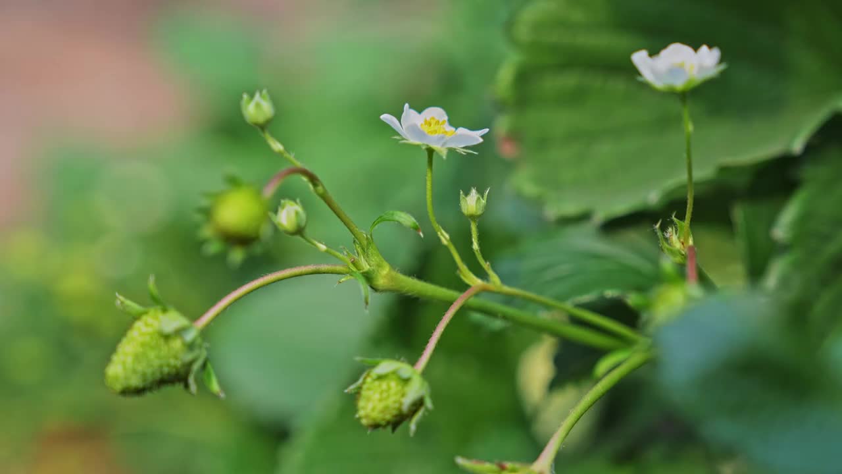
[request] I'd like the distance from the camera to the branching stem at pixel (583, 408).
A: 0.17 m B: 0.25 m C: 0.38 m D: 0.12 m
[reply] B
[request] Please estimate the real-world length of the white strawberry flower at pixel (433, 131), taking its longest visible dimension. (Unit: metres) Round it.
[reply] 0.02 m.
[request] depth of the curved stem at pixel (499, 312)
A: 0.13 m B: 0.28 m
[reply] B
